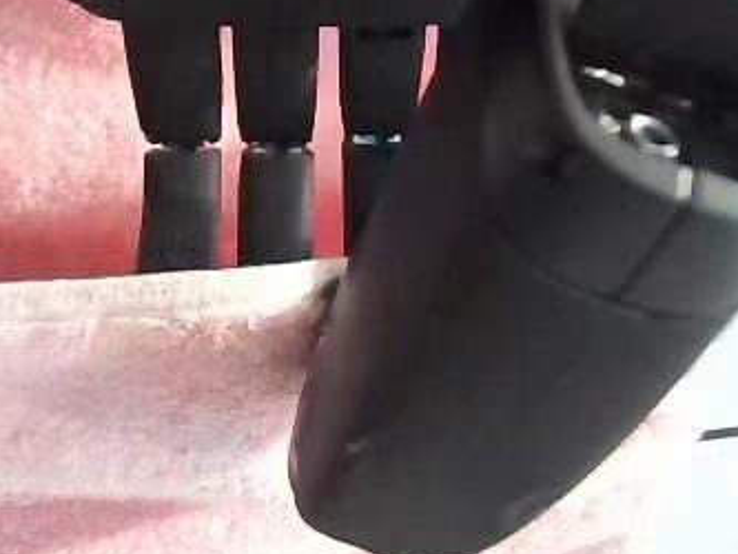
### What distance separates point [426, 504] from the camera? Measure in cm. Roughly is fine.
Around 8cm.

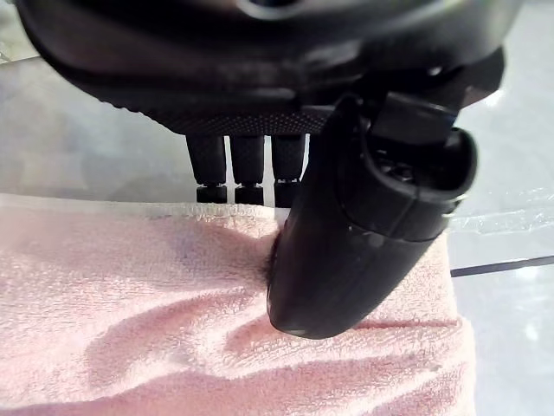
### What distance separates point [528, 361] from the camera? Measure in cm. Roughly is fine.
Around 18cm.

